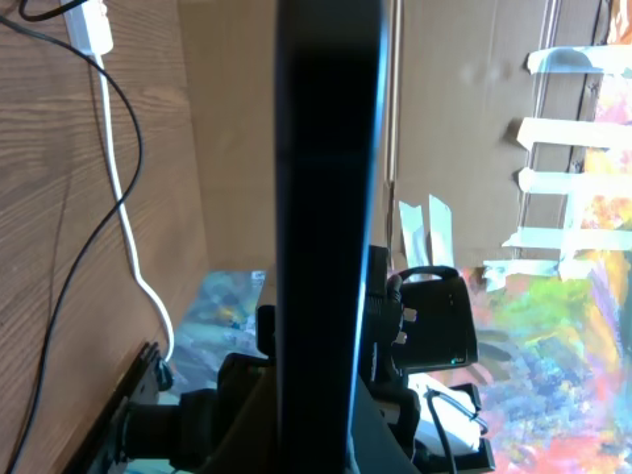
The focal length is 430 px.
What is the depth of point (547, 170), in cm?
94.7
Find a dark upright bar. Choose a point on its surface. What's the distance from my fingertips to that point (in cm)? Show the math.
Where the fingertips would meet: at (294, 389), depth ≈ 9.5 cm
Dark upright bar: at (331, 198), depth ≈ 4.7 cm
Ahead = object depth - fingertip depth = 4.7 - 9.5 = -4.8 cm
Right of the fingertips ≈ 0.5 cm
Down from the fingertips ≈ -3.8 cm
Distance = √(ahead² + right² + down²) = √((-4.8)² + 0.5² + (-3.8)²) = 6.1 cm
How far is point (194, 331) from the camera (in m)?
1.11
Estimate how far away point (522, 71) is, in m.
0.87
